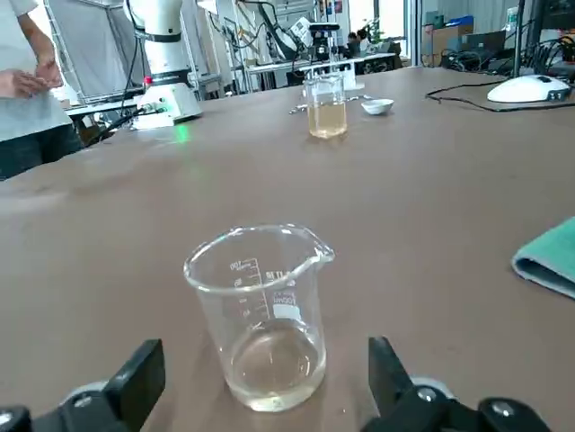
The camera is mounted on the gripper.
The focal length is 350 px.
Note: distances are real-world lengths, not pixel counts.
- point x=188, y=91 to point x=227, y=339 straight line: 1087 mm.
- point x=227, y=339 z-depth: 178 mm.
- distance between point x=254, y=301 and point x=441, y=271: 139 mm.
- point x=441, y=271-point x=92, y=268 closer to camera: Point x=441, y=271.
